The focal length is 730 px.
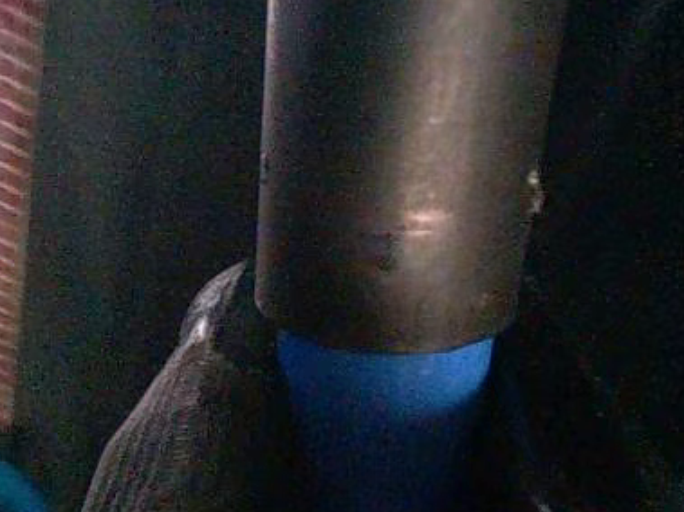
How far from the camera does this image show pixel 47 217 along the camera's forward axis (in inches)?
26.48

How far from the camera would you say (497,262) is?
0.06 m

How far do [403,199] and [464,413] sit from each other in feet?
0.07

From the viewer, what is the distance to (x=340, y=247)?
0.06 meters

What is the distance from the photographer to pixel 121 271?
2.363ft

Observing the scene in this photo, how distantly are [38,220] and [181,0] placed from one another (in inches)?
9.82

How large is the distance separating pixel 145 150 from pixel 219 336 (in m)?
0.62

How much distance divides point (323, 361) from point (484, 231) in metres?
0.02

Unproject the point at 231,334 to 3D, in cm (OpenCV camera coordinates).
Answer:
(-1.0, 0.7, 6.6)

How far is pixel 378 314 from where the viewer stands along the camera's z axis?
62 mm

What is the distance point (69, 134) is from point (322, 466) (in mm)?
626

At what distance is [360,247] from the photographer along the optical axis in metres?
0.06

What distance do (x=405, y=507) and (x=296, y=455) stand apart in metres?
0.01

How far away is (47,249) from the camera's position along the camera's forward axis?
2.270ft

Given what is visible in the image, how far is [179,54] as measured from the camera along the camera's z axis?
606mm

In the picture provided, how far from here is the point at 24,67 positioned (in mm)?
595

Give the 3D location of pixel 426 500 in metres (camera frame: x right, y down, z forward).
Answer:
(0.008, 0.023, 0.070)

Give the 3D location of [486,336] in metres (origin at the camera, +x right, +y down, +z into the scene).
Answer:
(0.013, 0.007, 0.065)
